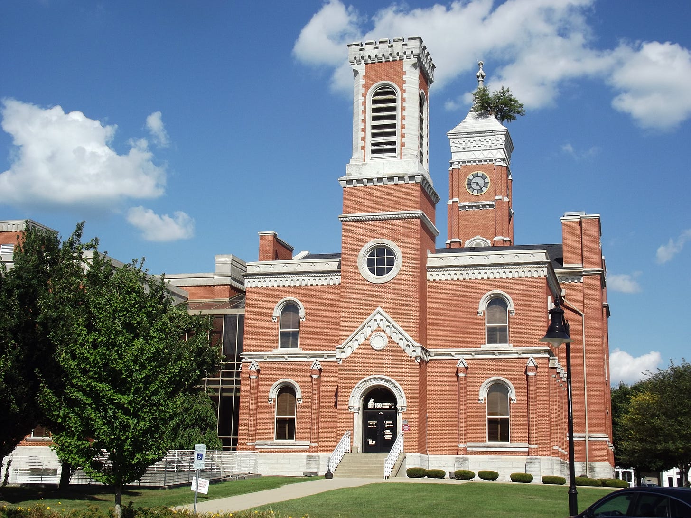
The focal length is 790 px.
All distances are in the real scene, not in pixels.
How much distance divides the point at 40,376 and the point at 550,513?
52.2 ft

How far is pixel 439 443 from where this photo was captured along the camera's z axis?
123 ft

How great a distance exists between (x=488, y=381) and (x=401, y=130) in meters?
13.2

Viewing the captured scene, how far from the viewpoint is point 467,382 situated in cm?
3750

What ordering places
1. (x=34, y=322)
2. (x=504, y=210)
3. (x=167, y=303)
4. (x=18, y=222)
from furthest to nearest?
(x=504, y=210) > (x=18, y=222) > (x=167, y=303) > (x=34, y=322)

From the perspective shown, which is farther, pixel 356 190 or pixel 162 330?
pixel 356 190

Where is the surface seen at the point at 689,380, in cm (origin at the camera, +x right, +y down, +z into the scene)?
(2178, 768, 4981)

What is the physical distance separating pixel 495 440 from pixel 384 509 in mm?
15246

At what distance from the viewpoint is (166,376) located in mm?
21625

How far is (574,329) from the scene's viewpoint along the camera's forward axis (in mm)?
43438

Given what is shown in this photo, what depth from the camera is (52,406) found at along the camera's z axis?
885 inches

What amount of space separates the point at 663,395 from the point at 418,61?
28.1 meters

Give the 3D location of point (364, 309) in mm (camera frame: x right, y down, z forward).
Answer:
(932, 2450, 38125)

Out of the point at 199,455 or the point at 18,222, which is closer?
the point at 199,455

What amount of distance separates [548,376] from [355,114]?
641 inches

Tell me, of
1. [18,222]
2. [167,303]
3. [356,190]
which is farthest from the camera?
[18,222]

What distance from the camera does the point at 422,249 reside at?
38844 mm

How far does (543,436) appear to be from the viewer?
3597 centimetres

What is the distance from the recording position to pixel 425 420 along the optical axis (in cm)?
3747

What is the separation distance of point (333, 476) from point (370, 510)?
40.2 feet

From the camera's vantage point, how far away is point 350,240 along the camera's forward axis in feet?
129

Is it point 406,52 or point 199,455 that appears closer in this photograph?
point 199,455

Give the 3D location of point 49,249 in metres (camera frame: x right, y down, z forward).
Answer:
(-10.47, -0.34, 27.80)
